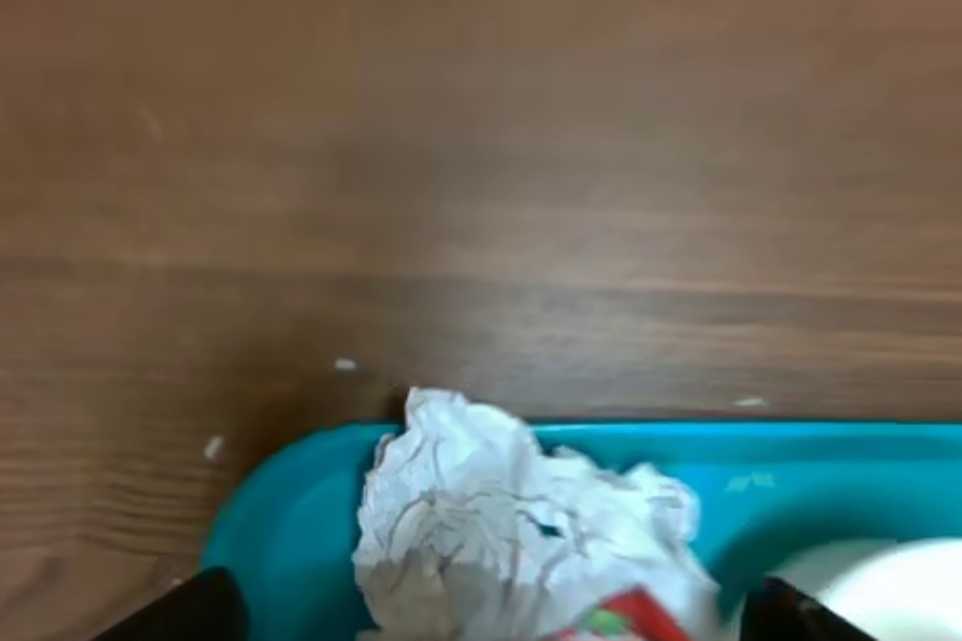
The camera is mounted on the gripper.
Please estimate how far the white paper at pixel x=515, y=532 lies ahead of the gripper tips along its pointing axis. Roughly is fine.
~9 centimeters
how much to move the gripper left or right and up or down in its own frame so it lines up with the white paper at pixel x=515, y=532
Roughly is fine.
right by 1 centimeter, then down by 6 centimeters
